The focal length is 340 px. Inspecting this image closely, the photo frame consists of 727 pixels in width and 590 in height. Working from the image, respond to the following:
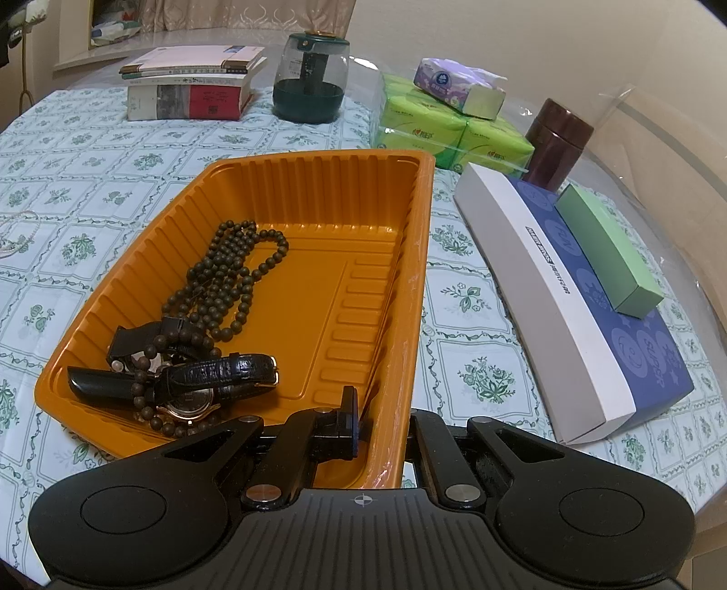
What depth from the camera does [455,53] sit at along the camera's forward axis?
999 mm

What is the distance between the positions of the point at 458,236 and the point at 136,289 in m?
0.328

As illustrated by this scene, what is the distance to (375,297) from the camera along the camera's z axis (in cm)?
23.2

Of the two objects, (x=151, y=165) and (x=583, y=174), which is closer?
(x=151, y=165)

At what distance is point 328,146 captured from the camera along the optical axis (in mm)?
438

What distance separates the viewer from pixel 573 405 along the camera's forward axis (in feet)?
0.755

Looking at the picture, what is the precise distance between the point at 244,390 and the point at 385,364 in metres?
0.091

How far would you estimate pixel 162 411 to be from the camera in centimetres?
15.5

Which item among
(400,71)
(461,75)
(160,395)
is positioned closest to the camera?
(160,395)

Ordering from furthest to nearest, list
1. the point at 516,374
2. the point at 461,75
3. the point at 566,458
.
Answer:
1. the point at 461,75
2. the point at 516,374
3. the point at 566,458

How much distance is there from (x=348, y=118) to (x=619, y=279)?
50.1cm

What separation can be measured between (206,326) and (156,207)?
183 mm

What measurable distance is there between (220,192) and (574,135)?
1.901ft

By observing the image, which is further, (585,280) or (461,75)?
(461,75)

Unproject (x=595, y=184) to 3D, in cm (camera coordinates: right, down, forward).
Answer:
(73.1, -41.0, 82.7)

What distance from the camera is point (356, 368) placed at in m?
0.195

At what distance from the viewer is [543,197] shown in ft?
1.355

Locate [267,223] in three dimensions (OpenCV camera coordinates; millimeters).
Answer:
(-90, -85, 302)

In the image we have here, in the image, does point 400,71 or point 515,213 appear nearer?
point 515,213

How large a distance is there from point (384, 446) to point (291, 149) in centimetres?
42.0

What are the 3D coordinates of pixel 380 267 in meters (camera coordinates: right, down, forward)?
(0.013, -0.035, 0.251)

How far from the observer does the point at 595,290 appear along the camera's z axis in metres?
0.309

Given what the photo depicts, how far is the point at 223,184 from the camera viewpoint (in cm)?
27.9
